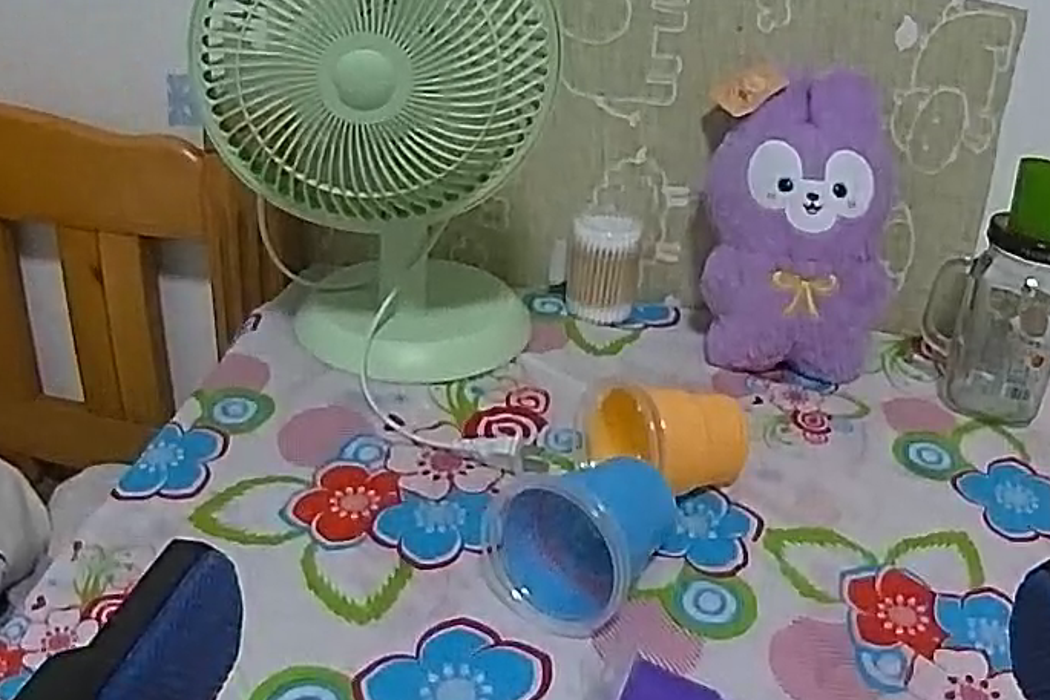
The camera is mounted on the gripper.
1. Seen from the camera, in which direction would pushing the purple plush toy sideways never bring it nearer to the green fan: right or left?
[A] left
[B] right
B
2. If a scanner swept across the photo starting from its left edge, which would it reach first, the orange cup or the green lid?
[A] the green lid
[B] the orange cup
B
3. If fog creeps into the image from the top edge, which of the green lid or the orange cup is swallowed first?
[A] the orange cup
[B] the green lid
B
4. If I stand where the camera is, which way do I move my hand to go from the green fan to the green lid, right or left?
[A] right
[B] left
A
5. To lose sight of the orange cup as quickly as possible by panning, which way should the camera go, right or left?
[A] right
[B] left
B
